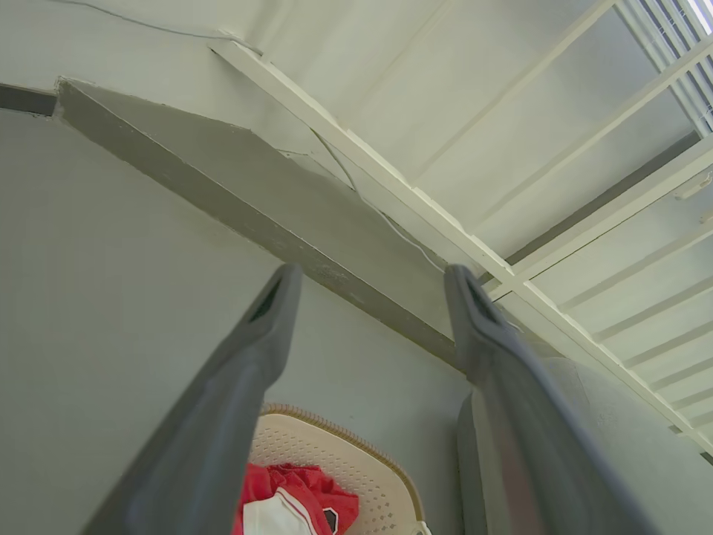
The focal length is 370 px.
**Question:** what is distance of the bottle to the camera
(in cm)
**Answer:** I don't see a bottle.

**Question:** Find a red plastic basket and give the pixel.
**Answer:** There isn't a red plastic basket in this view.

**Question:** At which pixel can you see the basket, and how far away, in cm?
**Answer:** 330,454, 47.3 cm

